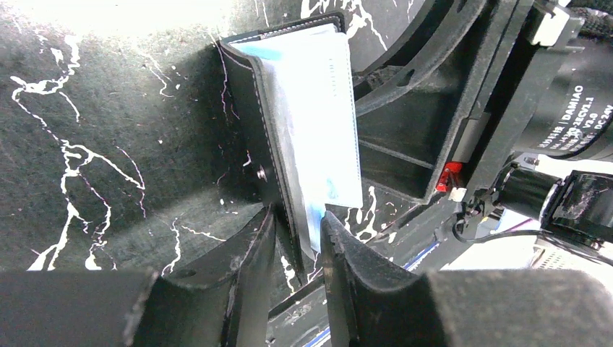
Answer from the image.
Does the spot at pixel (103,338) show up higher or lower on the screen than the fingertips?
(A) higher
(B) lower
(B) lower
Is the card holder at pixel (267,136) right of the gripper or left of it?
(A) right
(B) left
(B) left
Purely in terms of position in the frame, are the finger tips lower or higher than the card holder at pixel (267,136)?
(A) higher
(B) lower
(B) lower
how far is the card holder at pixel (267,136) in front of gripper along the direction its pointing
12 millimeters
